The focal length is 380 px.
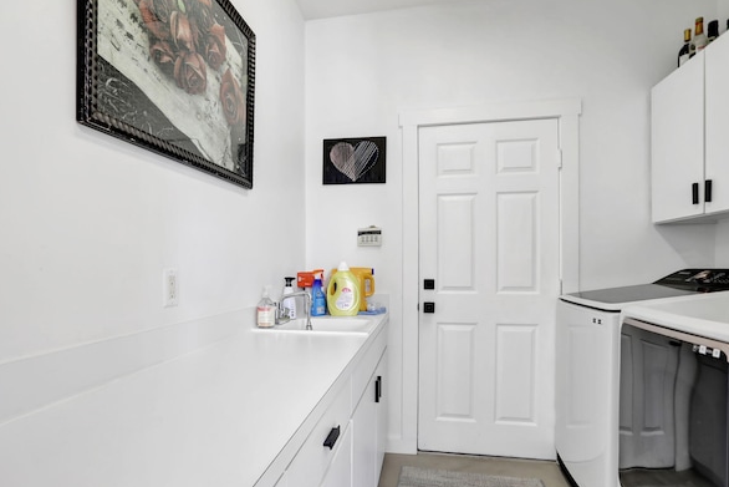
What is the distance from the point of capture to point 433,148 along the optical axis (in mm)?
2352

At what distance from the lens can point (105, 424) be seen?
666 mm

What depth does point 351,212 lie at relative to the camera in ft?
7.91

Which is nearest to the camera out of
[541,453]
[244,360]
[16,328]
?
[16,328]

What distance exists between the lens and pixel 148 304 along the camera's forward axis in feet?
3.44

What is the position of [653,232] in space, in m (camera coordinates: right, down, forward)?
(1.59, -0.06, 2.13)

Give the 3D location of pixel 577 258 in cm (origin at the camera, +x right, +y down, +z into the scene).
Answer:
(121, 9, 218)

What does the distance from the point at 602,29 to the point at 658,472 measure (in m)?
2.22

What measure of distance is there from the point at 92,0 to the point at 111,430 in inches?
35.9

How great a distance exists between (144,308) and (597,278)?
2.23 meters

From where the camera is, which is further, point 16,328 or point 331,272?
point 331,272

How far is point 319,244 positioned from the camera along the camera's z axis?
7.96ft

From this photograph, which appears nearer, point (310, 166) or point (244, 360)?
point (244, 360)

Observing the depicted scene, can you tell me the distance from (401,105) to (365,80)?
29cm

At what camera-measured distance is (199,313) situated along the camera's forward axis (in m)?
1.29

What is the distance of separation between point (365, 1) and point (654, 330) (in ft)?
7.38

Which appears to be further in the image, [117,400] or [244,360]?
[244,360]

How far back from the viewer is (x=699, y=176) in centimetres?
177

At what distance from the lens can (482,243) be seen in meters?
2.28

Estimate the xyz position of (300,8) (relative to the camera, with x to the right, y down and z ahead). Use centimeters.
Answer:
(-40, -145, 237)

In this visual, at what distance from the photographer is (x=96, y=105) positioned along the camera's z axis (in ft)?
2.84

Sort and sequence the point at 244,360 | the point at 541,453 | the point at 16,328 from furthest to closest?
1. the point at 541,453
2. the point at 244,360
3. the point at 16,328

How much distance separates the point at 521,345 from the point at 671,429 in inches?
39.4
